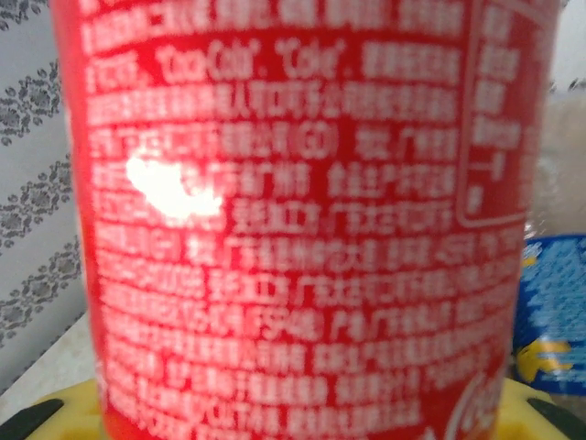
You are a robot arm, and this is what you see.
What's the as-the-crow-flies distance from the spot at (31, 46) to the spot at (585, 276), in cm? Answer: 79 cm
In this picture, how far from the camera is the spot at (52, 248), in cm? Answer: 69 cm
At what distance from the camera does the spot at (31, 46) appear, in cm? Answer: 60 cm
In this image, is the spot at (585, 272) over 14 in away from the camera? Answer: no
